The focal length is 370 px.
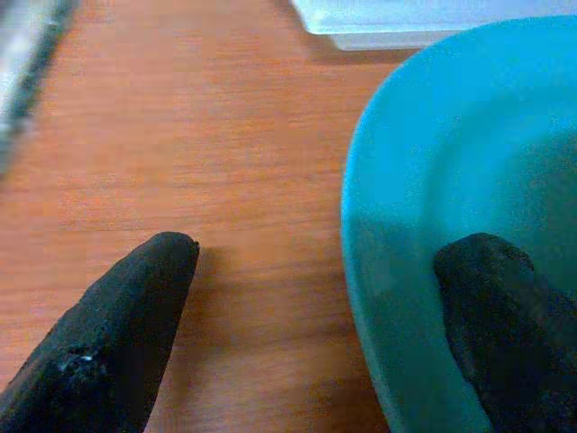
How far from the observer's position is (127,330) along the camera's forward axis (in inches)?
2.48

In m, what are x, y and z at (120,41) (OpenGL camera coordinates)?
(-0.090, 0.091, -0.193)

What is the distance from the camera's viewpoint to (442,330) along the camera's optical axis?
8.6 cm

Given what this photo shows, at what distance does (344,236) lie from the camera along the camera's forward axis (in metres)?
0.088

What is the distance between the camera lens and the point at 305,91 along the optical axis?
0.168 metres

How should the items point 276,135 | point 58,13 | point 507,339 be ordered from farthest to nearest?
1. point 58,13
2. point 276,135
3. point 507,339

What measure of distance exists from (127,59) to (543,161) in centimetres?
18.9

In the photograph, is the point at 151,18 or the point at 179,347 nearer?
the point at 179,347

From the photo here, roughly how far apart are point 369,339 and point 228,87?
132 mm

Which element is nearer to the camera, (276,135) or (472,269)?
(472,269)

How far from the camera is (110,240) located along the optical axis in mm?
116

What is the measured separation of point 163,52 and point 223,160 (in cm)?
8.7

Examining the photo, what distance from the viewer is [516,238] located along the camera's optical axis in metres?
0.114

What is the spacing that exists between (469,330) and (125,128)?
5.57 inches

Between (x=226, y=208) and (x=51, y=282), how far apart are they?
5.7 cm

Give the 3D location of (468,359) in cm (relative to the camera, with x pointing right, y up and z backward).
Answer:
(3.9, -3.1, -7.7)

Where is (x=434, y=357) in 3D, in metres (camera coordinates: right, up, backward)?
(0.035, -0.034, -0.086)

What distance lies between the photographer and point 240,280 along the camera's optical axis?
108mm

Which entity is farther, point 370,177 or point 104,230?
point 104,230

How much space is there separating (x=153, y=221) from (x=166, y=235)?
1.25 inches

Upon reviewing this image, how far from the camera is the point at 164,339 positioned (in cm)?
7.8

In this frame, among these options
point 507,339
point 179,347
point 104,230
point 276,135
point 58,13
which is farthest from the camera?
point 58,13

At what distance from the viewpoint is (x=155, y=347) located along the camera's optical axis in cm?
7.4
